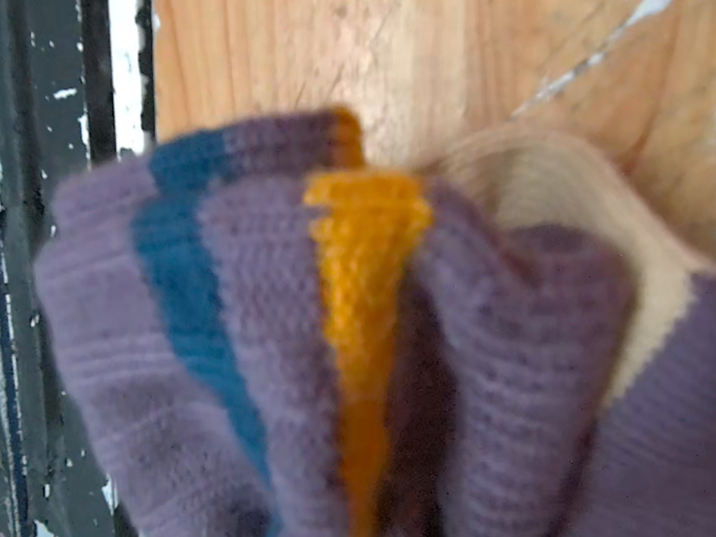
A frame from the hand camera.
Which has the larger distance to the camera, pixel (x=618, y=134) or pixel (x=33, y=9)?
pixel (x=33, y=9)
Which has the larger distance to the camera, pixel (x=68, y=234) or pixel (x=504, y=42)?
pixel (x=504, y=42)
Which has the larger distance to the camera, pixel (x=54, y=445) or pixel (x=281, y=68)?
pixel (x=54, y=445)
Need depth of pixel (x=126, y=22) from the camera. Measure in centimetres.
11.3 centimeters
